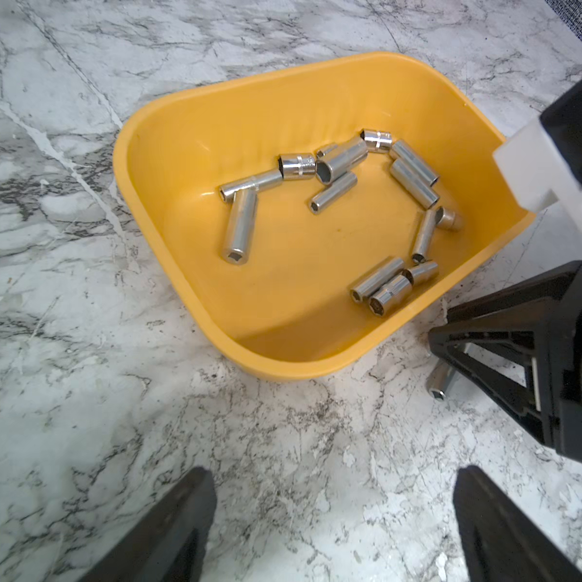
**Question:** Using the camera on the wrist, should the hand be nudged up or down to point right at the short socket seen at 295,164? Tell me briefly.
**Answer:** Up in the wrist-cam view.

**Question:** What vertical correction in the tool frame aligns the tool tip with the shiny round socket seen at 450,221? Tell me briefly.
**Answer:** Nudge it 2.1 cm up.

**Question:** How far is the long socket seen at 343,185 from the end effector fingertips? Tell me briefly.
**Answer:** Estimated at 19.3 cm.

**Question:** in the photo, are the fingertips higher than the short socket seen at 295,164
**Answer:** No.

